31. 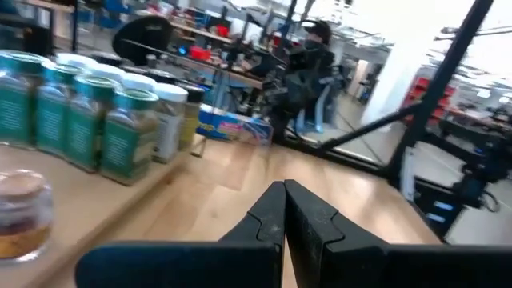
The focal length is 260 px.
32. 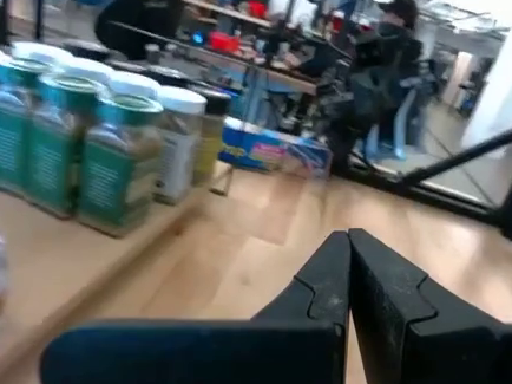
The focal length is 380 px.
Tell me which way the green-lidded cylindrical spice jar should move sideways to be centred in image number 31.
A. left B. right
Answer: B.
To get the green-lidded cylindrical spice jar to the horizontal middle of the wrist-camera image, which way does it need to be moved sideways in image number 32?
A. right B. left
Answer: A.
